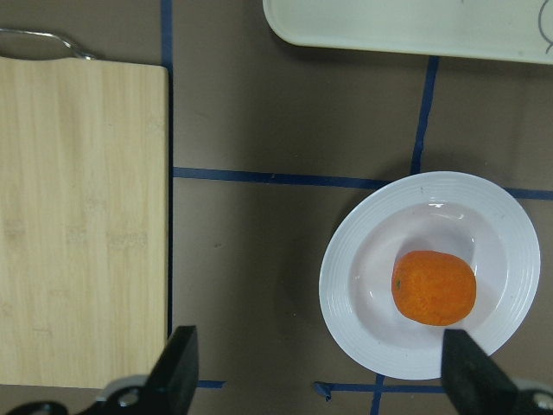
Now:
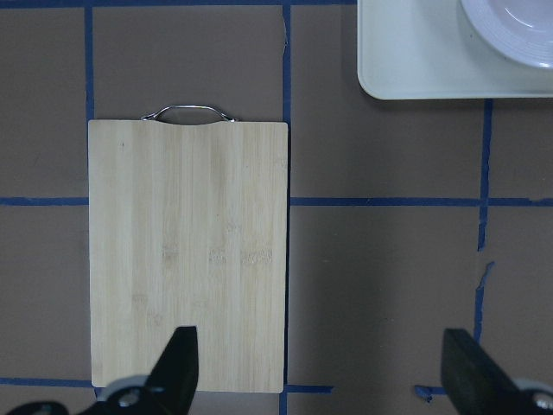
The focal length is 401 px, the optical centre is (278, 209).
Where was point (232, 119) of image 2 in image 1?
[88, 56]
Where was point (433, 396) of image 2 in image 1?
[333, 392]
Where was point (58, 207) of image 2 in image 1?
out of view
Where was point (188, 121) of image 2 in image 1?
[26, 54]
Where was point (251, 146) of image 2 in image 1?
[116, 96]
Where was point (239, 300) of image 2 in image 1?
[108, 290]
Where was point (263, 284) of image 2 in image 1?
[137, 272]
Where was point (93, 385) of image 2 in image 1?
out of view
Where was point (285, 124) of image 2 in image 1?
[161, 69]
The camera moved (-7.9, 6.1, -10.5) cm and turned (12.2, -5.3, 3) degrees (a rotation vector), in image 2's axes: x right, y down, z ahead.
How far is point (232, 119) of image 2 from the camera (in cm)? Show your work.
Same point in image 1: (88, 56)
Lens distortion: small
With the camera's turn undone = (88, 56) rotated by (-12.2, 5.3, -3) degrees = (135, 160)
Shift in x = 135 − 232 = -97 px
Pixels from centre = 135 − 278 = -143 px
Depth = (focal length × move right − pixels from centre × move ahead) ÷ shift = (401 × (-7.9) − (-143) × (-10.5)) ÷ (-97) = (-3167.9 − 1501.5) ÷ (-97) = -4669.4 ÷ (-97) = 48.1 cm
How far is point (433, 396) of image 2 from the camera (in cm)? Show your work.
Same point in image 1: (333, 392)
Lens distortion: small
With the camera's turn undone = (333, 392) rotated by (-12.2, 5.3, -3) degrees = (395, 509)
Shift in y = 509 − 396 = 113 px
Pixels from centre = 509 − 209 = 300 px
Depth = (focal length × move down − pixels from centre × move ahead) ÷ shift = (401 × 6.1 − 300 × (-10.5)) ÷ 113 = (2446.1 − (-3150)) ÷ 113 = 5596.1 ÷ 113 = 49.5 cm
